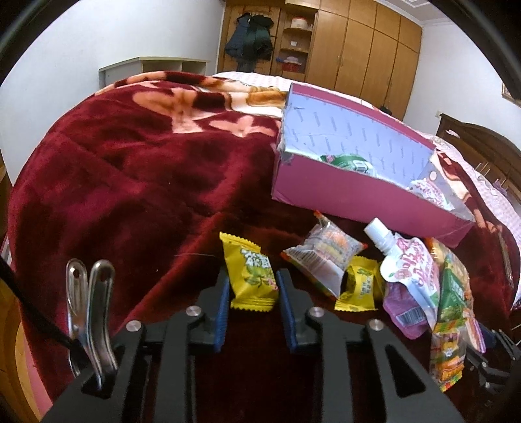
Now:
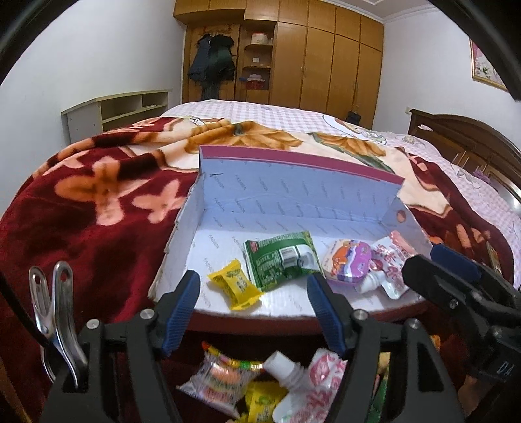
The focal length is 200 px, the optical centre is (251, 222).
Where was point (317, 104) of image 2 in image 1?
[351, 93]
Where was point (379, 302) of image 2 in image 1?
hidden
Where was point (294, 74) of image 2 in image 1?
[331, 61]
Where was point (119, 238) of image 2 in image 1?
[207, 139]
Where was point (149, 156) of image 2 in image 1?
[220, 95]
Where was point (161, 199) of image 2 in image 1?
[238, 126]
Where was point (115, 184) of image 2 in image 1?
[190, 108]
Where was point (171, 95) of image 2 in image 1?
[209, 66]
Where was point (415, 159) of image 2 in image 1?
[441, 154]
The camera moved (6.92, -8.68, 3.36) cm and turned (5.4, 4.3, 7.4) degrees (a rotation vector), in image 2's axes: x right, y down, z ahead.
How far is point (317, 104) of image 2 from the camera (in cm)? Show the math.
Same point in image 1: (351, 93)
Lens distortion: too large to triangulate
Depth: about 230.4 cm
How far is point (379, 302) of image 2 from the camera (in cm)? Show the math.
Same point in image 1: hidden, so can't triangulate
Depth: about 16.3 cm
